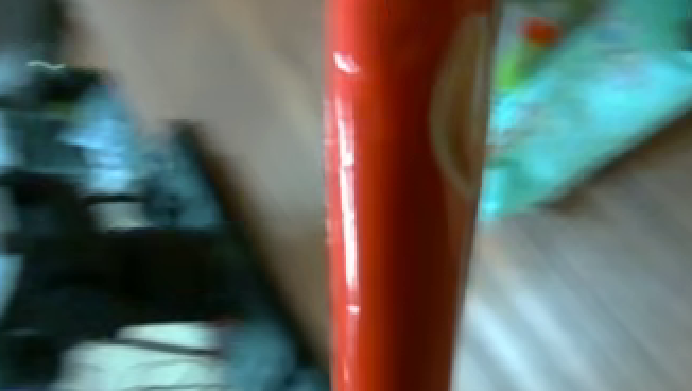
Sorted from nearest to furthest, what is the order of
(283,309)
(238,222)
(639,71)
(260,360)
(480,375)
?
(639,71)
(480,375)
(260,360)
(283,309)
(238,222)

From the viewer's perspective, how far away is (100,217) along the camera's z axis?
398 millimetres

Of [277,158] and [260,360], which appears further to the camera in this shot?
[277,158]

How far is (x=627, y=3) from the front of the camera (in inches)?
9.81

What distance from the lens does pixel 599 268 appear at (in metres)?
0.274

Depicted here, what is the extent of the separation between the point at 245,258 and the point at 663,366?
27.5cm

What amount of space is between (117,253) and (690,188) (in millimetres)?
292

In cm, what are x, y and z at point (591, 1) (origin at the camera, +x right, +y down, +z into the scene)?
(9.2, -7.2, 26.2)

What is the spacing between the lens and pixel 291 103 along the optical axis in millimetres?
452

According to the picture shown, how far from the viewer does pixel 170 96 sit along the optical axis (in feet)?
1.937

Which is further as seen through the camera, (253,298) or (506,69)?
(253,298)

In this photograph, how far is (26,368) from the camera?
14.14 inches

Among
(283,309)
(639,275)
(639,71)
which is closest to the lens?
(639,71)

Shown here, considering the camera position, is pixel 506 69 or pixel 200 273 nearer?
pixel 506 69

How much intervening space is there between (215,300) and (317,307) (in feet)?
0.210

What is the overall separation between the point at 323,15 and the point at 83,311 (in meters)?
0.221

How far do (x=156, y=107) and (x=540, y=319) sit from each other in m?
0.424

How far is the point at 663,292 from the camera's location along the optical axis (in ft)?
0.828

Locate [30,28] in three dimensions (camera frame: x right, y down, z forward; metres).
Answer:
(-0.970, -0.509, 2.213)

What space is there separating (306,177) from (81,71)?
2.021 metres

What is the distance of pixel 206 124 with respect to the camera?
53.8 cm

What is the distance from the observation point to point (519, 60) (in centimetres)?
26.2

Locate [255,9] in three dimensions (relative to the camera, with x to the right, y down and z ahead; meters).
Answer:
(-0.062, -0.127, 0.492)
